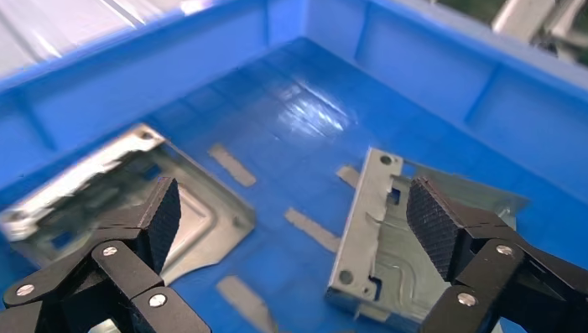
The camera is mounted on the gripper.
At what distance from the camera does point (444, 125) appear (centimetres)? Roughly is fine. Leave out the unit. 34
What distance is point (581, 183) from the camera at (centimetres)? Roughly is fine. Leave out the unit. 29
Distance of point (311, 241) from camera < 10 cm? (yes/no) No
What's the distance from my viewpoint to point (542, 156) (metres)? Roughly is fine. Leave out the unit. 0.30
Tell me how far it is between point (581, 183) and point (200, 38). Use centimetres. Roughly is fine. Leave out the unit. 32
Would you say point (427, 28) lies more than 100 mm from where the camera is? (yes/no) Yes
